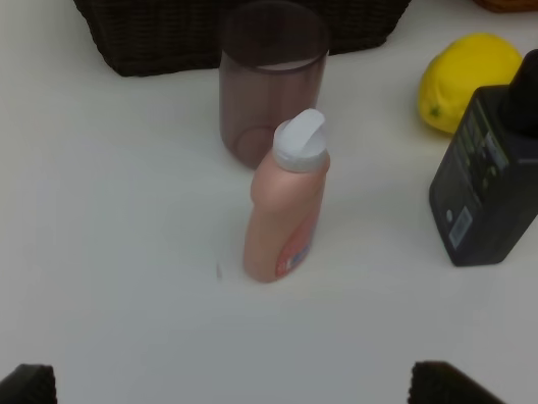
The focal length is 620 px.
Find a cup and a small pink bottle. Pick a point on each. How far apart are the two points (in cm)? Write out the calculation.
Cup: pixel (274, 40), depth: about 34.4 cm
Small pink bottle: pixel (287, 188), depth: about 29.9 cm
Offset across the image: about 8.4 cm
Depth offset = 34.4 - 29.9 = 4.5 cm
Distance = sqrt(offset across the image^2 + depth offset^2) = sqrt(8.4^2 + 4.5^2) = 9.5 cm
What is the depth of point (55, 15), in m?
0.49
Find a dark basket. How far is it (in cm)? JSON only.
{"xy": [152, 29], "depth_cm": 41.3}
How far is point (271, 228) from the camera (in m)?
0.32
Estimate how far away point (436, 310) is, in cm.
34.9
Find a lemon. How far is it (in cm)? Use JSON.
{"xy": [480, 59], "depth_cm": 38.5}
